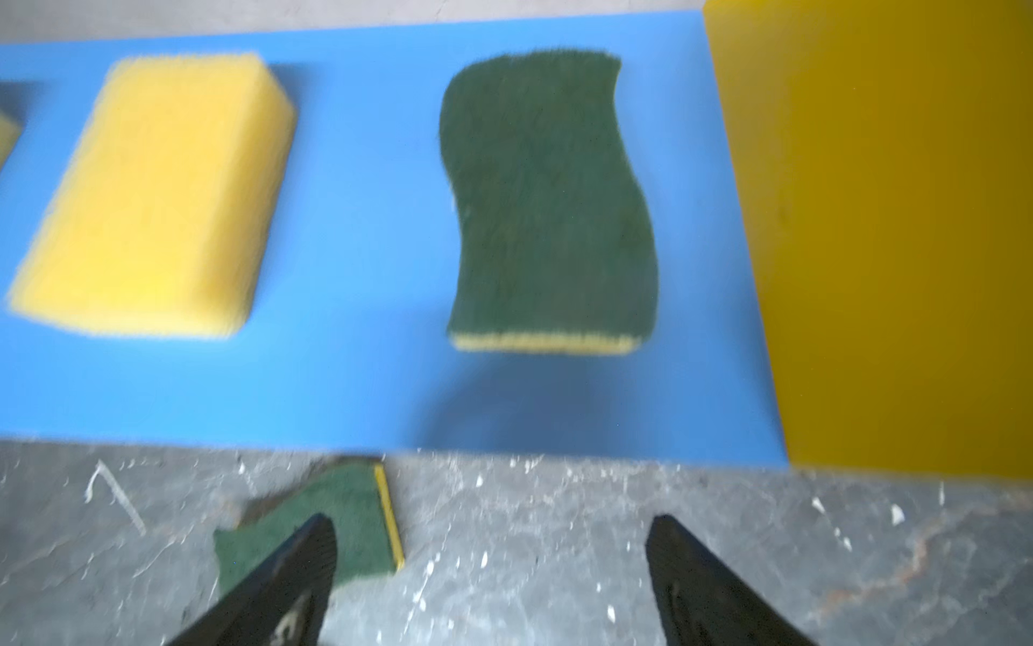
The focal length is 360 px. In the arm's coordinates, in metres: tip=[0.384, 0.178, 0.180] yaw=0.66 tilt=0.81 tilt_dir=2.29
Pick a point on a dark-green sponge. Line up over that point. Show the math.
Dark-green sponge: at (346, 492)
Spot straight below the gripper: (507, 486)
Offset right in the picture ≈ -0.106 m
Offset up in the picture ≈ -0.001 m
Picture right, in the arm's axes = (cos(yaw), sin(yaw)) = (cos(0.66), sin(0.66)) = (0.790, 0.613)
Picture up, in the arm's axes = (-sin(yaw), cos(yaw)) = (-0.613, 0.790)
Move = offset right × picture right + offset up × picture up = -0.106 × (0.790, 0.613) + (-0.001) × (-0.613, 0.790) = (-0.083, -0.066) m
Target = tip + move = (0.384, 0.178) + (-0.083, -0.066) = (0.301, 0.112) m
Length of the move = √((-0.083)² + (-0.066)²) = 0.106 m
Lined up before the move (within 0.02 m)? 0.106 ≥ 0.02, so no
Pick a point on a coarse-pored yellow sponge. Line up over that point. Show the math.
Coarse-pored yellow sponge: at (141, 261)
Spot straight below the gripper: (507, 486)
Offset right in the picture ≈ -0.123 m
Offset up in the picture ≈ 0.079 m
Picture right, in the arm's axes = (cos(yaw), sin(yaw)) = (cos(0.66), sin(0.66)) = (0.790, 0.613)
Picture up, in the arm's axes = (-sin(yaw), cos(yaw)) = (-0.613, 0.790)
Move = offset right × picture right + offset up × picture up = -0.123 × (0.790, 0.613) + 0.079 × (-0.613, 0.790) = (-0.146, -0.013) m
Target = tip + move = (0.384, 0.178) + (-0.146, -0.013) = (0.238, 0.165) m
Length of the move = √((-0.146)² + (-0.013)²) = 0.147 m
Lined up before the move (within 0.02 m)? 0.147 ≥ 0.02, so no
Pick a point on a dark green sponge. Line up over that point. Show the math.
Dark green sponge: at (557, 263)
Spot straight below the gripper: (507, 486)
Offset right in the picture ≈ 0.023 m
Offset up in the picture ≈ 0.072 m
Picture right, in the arm's axes = (cos(yaw), sin(yaw)) = (cos(0.66), sin(0.66)) = (0.790, 0.613)
Picture up, in the arm's axes = (-sin(yaw), cos(yaw)) = (-0.613, 0.790)
Move = offset right × picture right + offset up × picture up = 0.023 × (0.790, 0.613) + 0.072 × (-0.613, 0.790) = (-0.026, 0.071) m
Target = tip + move = (0.384, 0.178) + (-0.026, 0.071) = (0.358, 0.249) m
Length of the move = √((-0.026)² + 0.071²) = 0.076 m
Lined up before the move (within 0.02 m)? 0.076 ≥ 0.02, so no
